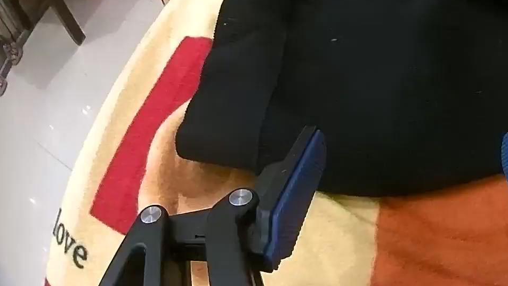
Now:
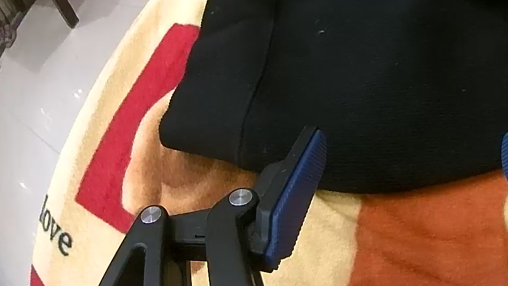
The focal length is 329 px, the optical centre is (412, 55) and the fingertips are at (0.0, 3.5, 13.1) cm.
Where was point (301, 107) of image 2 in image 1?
[318, 113]
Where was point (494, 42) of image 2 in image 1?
[505, 45]
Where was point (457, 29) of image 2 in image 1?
[469, 33]
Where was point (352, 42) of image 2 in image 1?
[367, 49]
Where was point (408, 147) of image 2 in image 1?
[426, 149]
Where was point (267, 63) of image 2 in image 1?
[283, 72]
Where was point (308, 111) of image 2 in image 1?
[326, 118]
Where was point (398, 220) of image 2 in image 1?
[419, 221]
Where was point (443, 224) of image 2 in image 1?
[465, 223]
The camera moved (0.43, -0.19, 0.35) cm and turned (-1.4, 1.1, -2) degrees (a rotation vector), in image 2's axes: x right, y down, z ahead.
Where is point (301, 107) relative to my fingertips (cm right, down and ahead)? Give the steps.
Same point in image 1: (318, 113)
Lens distortion: small
Corrected for the turn = (318, 113) rotated by (1.4, -1.1, 2) degrees = (310, 102)
Disparity in x = 310 - 301 = 9 px, too small to triangulate
Depth: about 15.7 cm
Right of the camera: about -5.6 cm
Down from the camera: about 2.6 cm
From the fingertips = (right, down, depth) - fingertips = (-5.6, 2.6, 15.7) - (0.0, 3.5, 13.1) = (-5.6, -0.9, 2.6) cm
Between the fingers? no
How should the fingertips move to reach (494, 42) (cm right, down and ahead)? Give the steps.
Same point in image 1: (505, 45)
Lens distortion: small
Corrected for the turn = (505, 45) rotated by (1.4, -1.1, 2) degrees = (499, 40)
Disparity in x = 499 - 494 = 5 px, too small to triangulate
Depth: about 21.3 cm
Right of the camera = (x - centre x) * depth / focal length = (494 - 412) * 21.3 / 329 = 5.3 cm
Down from the camera = (y - centre y) * depth / focal length = (42 - 55) * 21.3 / 329 = -0.8 cm
From the fingertips = (right, down, depth) - fingertips = (5.3, -0.8, 21.3) - (0.0, 3.5, 13.1) = (5.3, -4.3, 8.2) cm
Between the fingers? no
